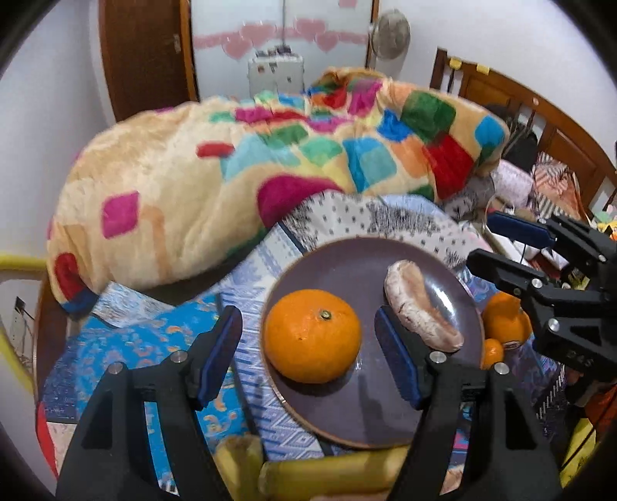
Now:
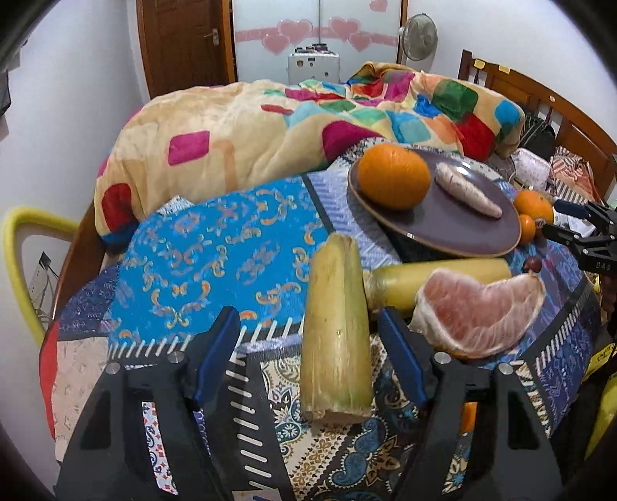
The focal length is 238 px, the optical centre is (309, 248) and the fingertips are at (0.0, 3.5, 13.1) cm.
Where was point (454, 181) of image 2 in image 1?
[404, 313]
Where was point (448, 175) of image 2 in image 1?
[398, 302]
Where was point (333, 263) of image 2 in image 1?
[230, 474]
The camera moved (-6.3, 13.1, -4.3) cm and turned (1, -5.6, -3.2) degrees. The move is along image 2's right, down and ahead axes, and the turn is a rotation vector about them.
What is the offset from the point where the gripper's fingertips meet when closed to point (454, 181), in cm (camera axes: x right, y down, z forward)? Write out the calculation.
In image 1: (404, 313)
Lens distortion: too large to triangulate
Depth ~ 21.0 cm
Right of the camera ~ 15.3 cm
Down from the camera ~ -7.0 cm
Offset = (right, down, depth) - fingertips = (15.3, -7.0, 21.0) - (0.0, 3.5, 13.1) = (15.3, -10.5, 7.9) cm
Between the fingers? no
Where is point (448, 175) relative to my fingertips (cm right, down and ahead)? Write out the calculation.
In image 1: (398, 302)
Lens distortion: too large to triangulate
Depth ~ 21.8 cm
Right of the camera ~ 15.2 cm
Down from the camera ~ -7.9 cm
Offset = (right, down, depth) - fingertips = (15.2, -7.9, 21.8) - (0.0, 3.5, 13.1) = (15.2, -11.4, 8.7) cm
Between the fingers? no
